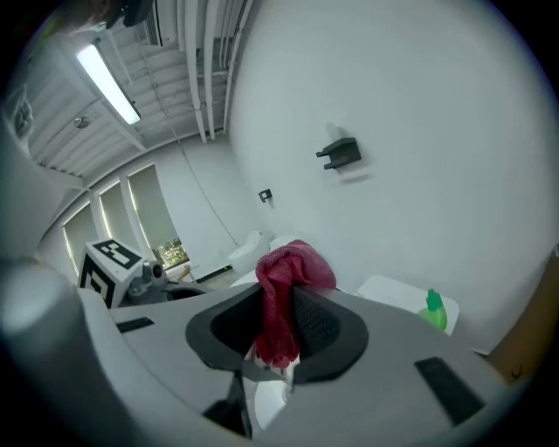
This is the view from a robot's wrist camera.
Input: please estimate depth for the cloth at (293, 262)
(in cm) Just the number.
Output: 10
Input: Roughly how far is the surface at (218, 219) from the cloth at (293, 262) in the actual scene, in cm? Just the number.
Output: 258
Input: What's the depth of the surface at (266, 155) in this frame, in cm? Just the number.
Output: 125
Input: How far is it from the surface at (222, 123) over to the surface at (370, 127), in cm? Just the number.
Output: 281
